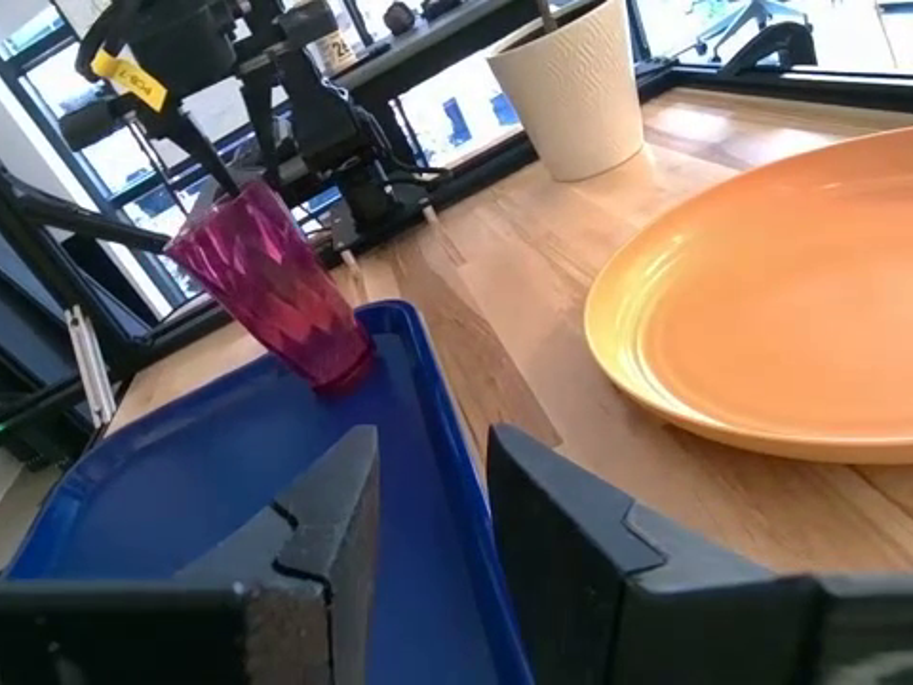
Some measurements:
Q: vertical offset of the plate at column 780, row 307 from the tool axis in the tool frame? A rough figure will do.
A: down by 4 centimeters
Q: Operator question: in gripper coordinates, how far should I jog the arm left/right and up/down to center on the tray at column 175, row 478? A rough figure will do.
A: left by 17 centimeters and down by 22 centimeters
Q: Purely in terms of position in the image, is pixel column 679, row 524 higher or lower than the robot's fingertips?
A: lower
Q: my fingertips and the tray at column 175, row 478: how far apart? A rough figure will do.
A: 44 centimeters
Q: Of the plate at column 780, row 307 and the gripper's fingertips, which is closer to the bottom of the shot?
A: the gripper's fingertips
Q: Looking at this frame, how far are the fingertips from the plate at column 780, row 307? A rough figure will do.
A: 30 centimeters
